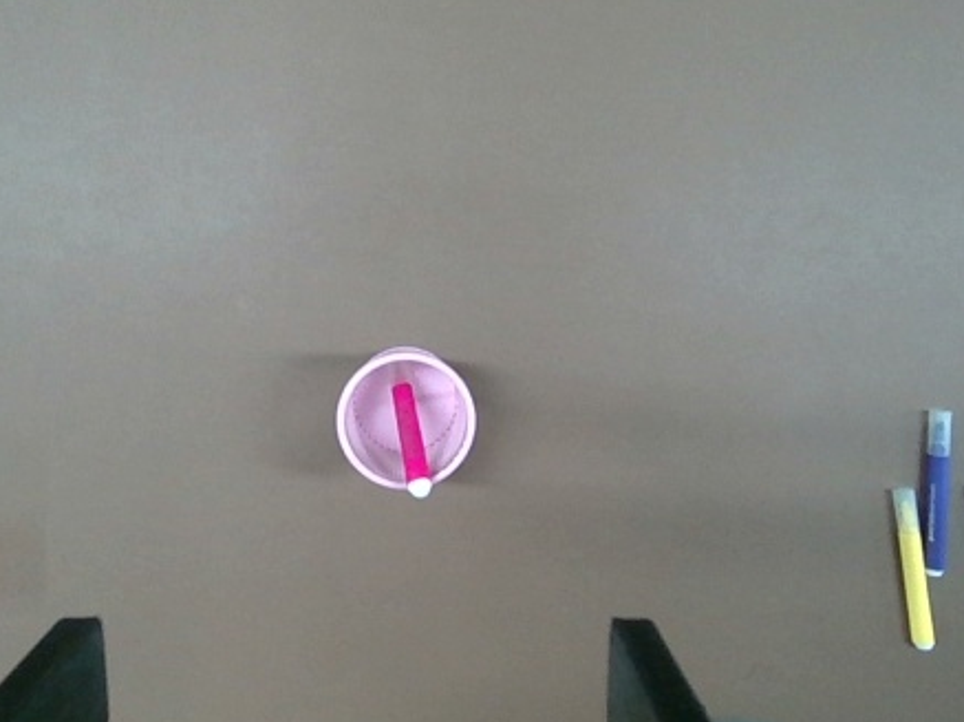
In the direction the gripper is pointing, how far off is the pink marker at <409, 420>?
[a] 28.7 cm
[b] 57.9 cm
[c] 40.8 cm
[c] 40.8 cm

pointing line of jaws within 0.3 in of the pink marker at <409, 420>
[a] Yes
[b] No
[b] No

